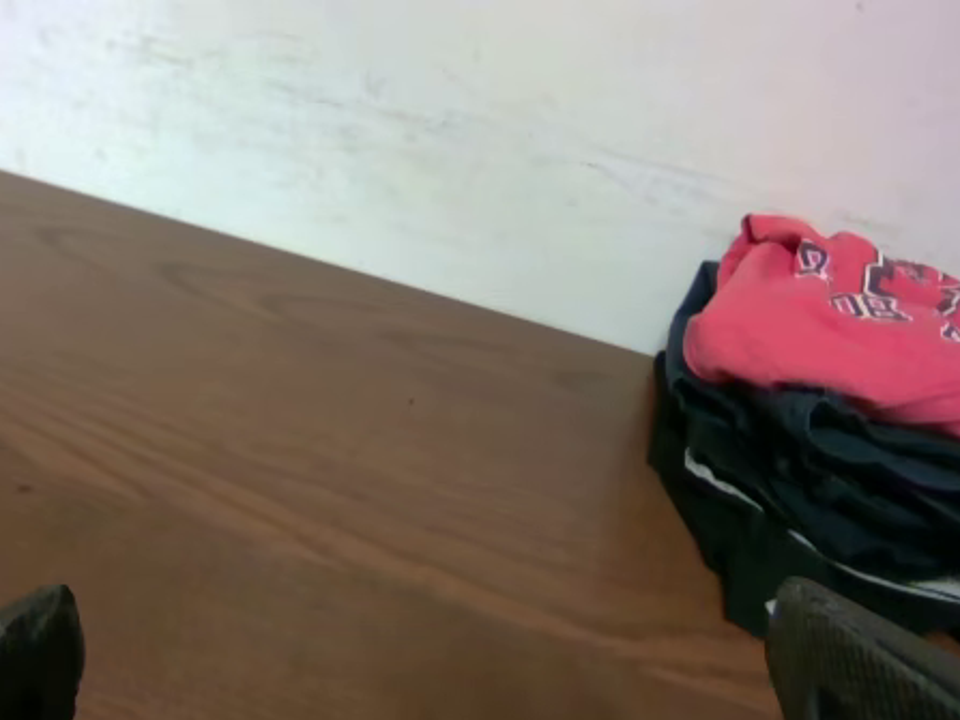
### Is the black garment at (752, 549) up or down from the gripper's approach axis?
Go down.

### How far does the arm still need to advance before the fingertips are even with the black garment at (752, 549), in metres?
0.228 m ahead.

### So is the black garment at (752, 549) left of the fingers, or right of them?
From what I can see, right.

